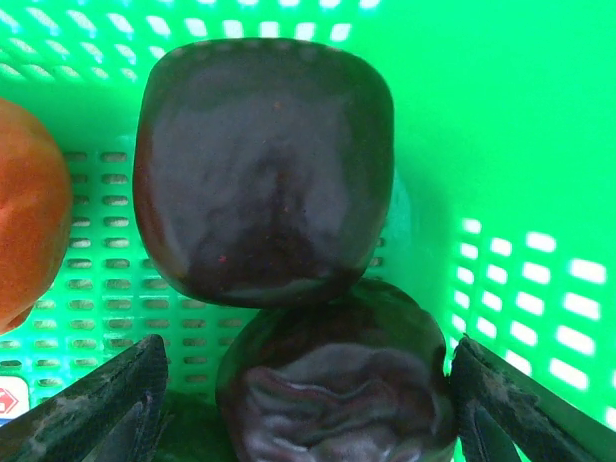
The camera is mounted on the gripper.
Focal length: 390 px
camera-to-surface at (18, 79) distance	9.8 centimetres
sensor-to-dark purple mangosteen at (335, 389) distance	7.7 centimetres
distance camera to the surface at (321, 315)	8.6 centimetres
estimated 3D distance, the dark purple mangosteen at (335, 389) to the surface at (74, 391)	4.7 centimetres
the surface at (171, 90) depth value	7.6 centimetres
